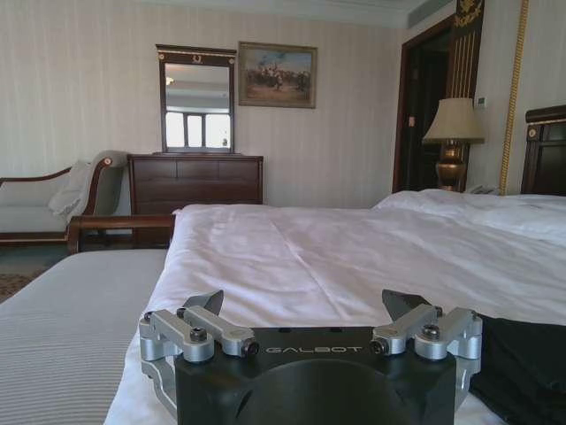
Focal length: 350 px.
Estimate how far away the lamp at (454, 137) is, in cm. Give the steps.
Physical size ≈ 58.6 cm
Endpoints: (438, 175), (471, 99)
Size in pixels = √((471 − 438)² + (175 − 99)²) = 83 px
Depth = focal length × physical size / size in pixels = 350 × 58.6 / 83 = 247.1 cm
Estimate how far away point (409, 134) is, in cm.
378.1
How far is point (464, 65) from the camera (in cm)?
279.0
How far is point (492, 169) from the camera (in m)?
2.561
